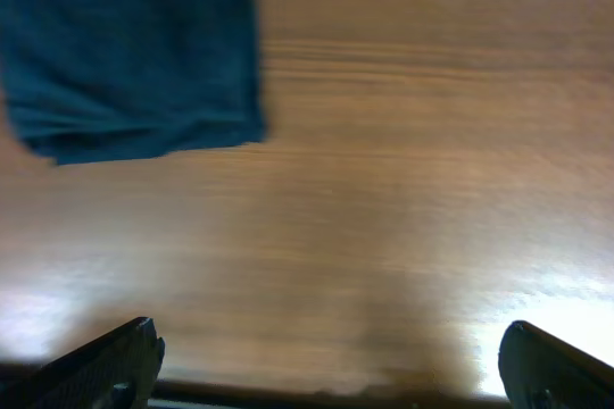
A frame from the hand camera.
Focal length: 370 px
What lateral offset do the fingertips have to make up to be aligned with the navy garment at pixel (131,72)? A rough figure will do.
left by 19 centimeters
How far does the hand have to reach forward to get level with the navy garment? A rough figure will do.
29 centimeters
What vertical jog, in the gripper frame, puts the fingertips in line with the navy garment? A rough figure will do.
up by 4 centimeters
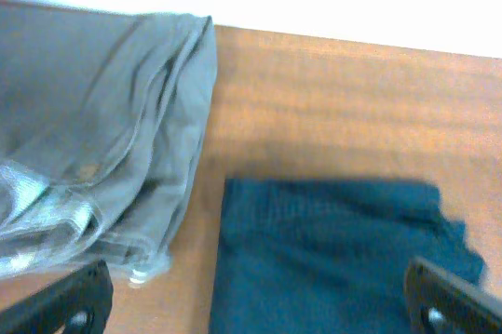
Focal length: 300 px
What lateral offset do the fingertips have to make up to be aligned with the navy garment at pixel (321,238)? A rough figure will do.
right by 6 centimeters
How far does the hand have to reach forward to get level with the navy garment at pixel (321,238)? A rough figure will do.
16 centimeters
